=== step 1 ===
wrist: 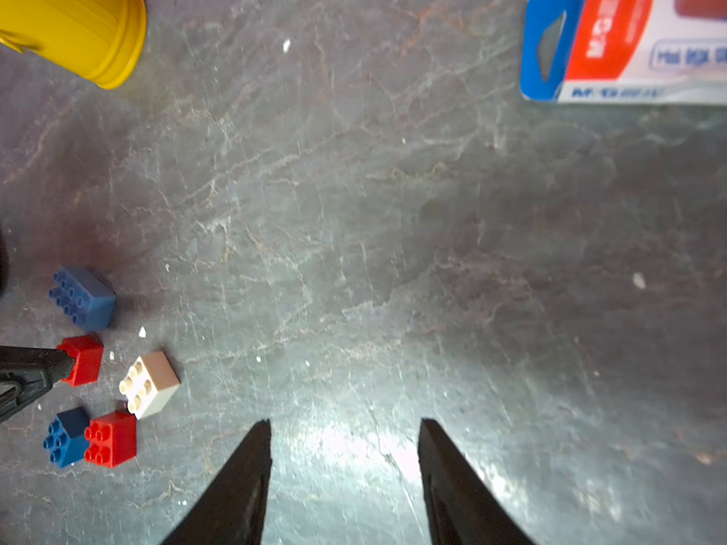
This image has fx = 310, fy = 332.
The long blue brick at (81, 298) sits 10 in from the camera.
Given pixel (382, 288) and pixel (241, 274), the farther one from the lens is pixel (241, 274).
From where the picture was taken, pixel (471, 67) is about 6 in away.
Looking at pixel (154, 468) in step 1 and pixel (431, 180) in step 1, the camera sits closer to pixel (431, 180) in step 1.
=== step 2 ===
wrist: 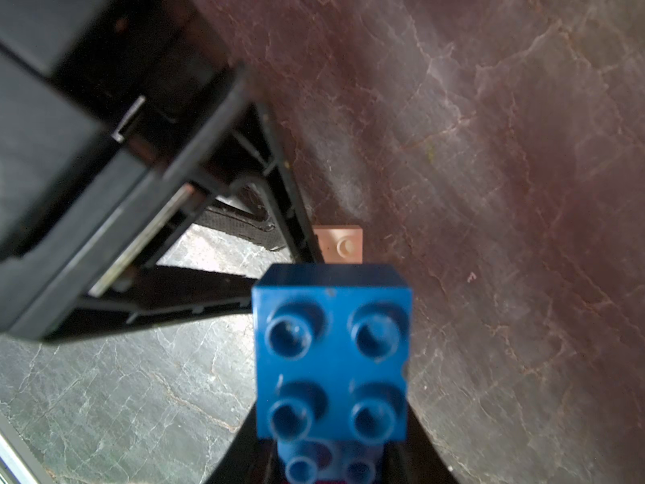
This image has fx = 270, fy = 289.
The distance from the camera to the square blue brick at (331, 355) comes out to 2 in.
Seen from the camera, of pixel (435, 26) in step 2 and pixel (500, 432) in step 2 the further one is pixel (500, 432) in step 2.
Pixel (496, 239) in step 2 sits 6 in from the camera.
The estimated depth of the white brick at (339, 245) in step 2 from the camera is 5 in.
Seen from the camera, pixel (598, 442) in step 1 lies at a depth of 5 in.
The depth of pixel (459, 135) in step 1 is 6 in.
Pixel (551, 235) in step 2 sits 6 in from the camera.
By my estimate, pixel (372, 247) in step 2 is 6 in from the camera.
